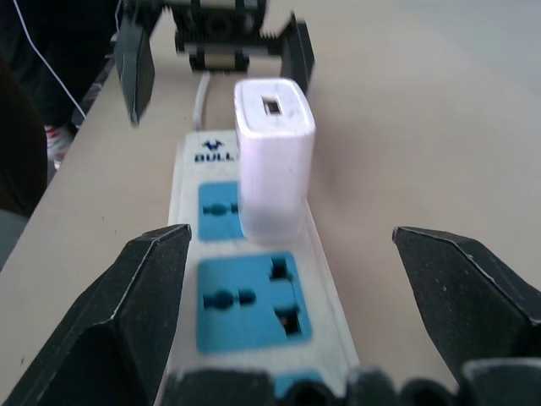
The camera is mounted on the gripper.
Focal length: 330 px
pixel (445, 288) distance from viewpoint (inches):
3.1
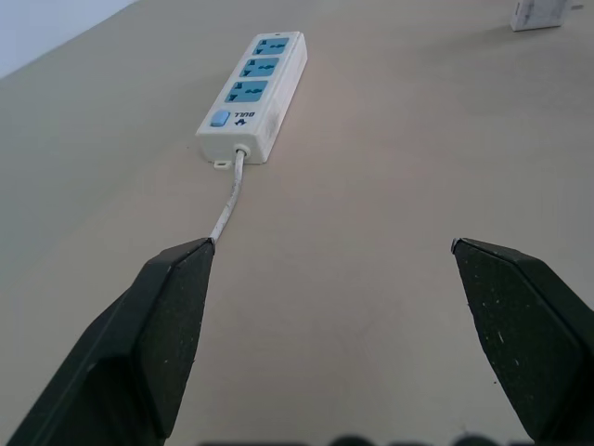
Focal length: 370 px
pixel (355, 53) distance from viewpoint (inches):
15.9
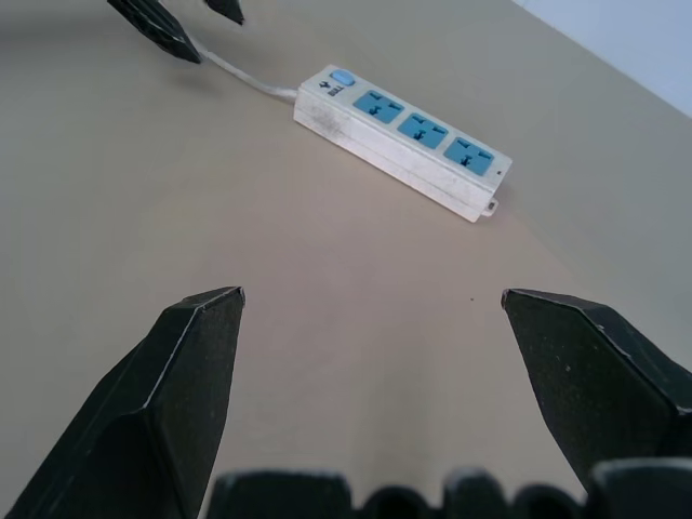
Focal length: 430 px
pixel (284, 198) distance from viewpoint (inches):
12.1
